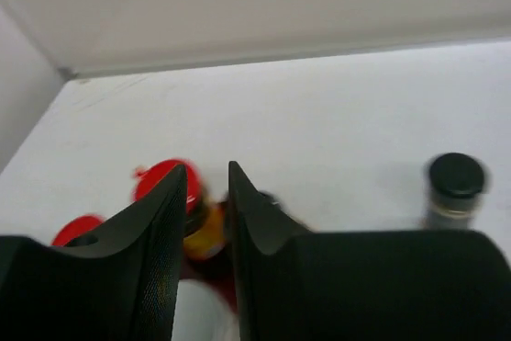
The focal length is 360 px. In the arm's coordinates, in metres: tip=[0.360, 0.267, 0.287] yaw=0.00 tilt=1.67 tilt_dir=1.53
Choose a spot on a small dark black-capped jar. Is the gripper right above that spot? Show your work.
Small dark black-capped jar: at (457, 176)
Spot straight below the gripper: below the image
Offset right in the image ≈ 0.139 m
Offset up in the image ≈ 0.072 m
Image right, in the arm's axes = (cos(yaw), sin(yaw)) = (cos(0.00), sin(0.00)) = (1.000, 0.000)
Image up, in the arm's axes = (-sin(yaw), cos(yaw)) = (0.000, 1.000)
Move = offset right · image right + offset up · image up = 0.139 · (1.000, 0.000) + 0.072 · (0.000, 1.000) = (0.139, 0.072) m
Target = tip + move = (0.360, 0.267) + (0.139, 0.072) = (0.499, 0.339) m
Length of the move = √(0.139² + 0.072²) = 0.157 m
Lined up (within 0.02 m)? 0.157 ≥ 0.02, so no
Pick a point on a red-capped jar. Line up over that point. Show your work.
Red-capped jar: at (204, 244)
Spot straight below the gripper: below the image
Offset right in the image ≈ -0.079 m
Offset up in the image ≈ 0.074 m
Image right, in the arm's axes = (cos(yaw), sin(yaw)) = (cos(0.00), sin(0.00)) = (1.000, 0.000)
Image up, in the arm's axes = (-sin(yaw), cos(yaw)) = (0.000, 1.000)
Move = offset right · image right + offset up · image up = -0.079 · (1.000, 0.000) + 0.074 · (0.000, 1.000) = (-0.079, 0.074) m
Target = tip + move = (0.360, 0.267) + (-0.079, 0.074) = (0.281, 0.341) m
Length of the move = √((-0.079)² + 0.074²) = 0.108 m
Lined up before the move (within 0.02 m)? 0.108 ≥ 0.02, so no
